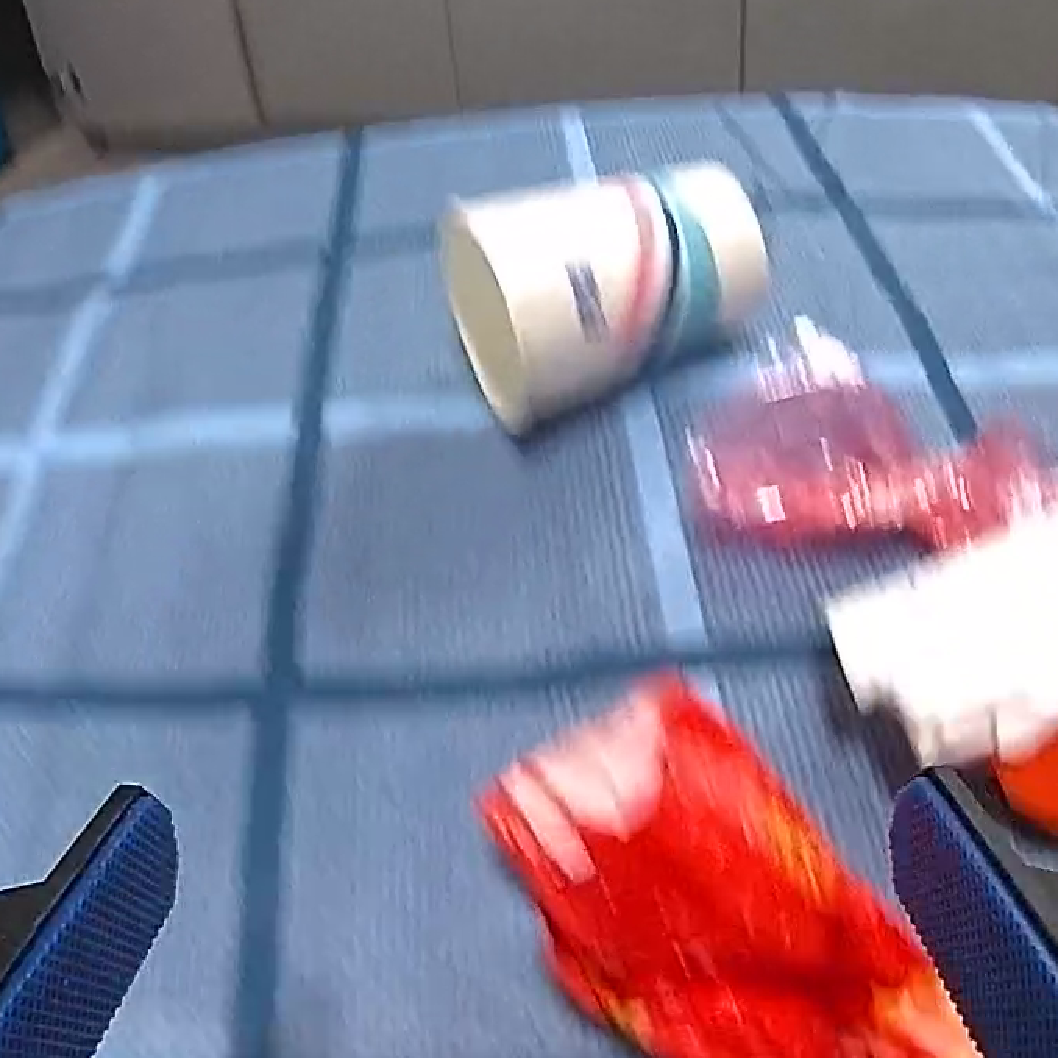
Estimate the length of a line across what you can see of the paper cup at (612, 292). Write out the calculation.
Actual span ≈ 5.9 cm
Opposite edges: (581, 184), (635, 373)
Span in the image = sqrt((635 - 581)^2 + (373 - 184)^2) = 197 px
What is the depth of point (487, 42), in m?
1.274
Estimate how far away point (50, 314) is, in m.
0.376
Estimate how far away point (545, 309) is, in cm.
25.8
